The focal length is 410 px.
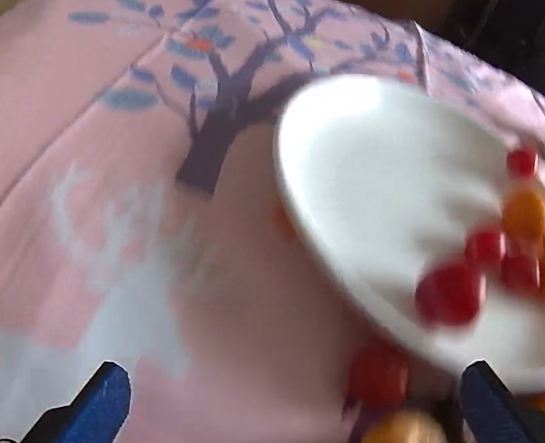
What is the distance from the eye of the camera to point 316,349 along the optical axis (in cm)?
18.2

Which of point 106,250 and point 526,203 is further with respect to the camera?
point 526,203

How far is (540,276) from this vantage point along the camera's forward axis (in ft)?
0.734

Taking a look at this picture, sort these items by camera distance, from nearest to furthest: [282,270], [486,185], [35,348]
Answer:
[35,348]
[282,270]
[486,185]

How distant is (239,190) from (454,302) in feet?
0.429

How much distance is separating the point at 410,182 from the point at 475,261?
77 mm

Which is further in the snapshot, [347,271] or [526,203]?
[526,203]

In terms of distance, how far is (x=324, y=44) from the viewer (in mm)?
405

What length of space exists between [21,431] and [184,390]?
71 mm

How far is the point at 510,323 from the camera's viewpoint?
0.219 metres

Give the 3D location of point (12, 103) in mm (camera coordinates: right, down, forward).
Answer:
(-171, -81, 217)

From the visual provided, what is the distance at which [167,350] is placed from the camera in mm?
161

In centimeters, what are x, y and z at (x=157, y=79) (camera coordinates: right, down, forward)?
(-8.4, -10.5, 27.7)

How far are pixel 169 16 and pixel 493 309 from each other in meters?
0.377

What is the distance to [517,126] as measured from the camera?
0.451 m

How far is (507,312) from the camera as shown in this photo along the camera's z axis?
0.224 m

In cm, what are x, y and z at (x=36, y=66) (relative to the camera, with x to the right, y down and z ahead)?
(-17.5, -11.7, 24.7)

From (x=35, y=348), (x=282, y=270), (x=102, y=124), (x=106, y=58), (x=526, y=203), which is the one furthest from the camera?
(x=106, y=58)

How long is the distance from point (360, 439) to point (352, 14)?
0.499 m

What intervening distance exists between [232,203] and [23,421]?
0.154 metres

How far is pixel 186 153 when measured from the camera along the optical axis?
23.7cm

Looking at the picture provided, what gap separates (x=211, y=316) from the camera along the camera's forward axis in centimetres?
17.8

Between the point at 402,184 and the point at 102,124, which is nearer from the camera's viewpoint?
the point at 102,124
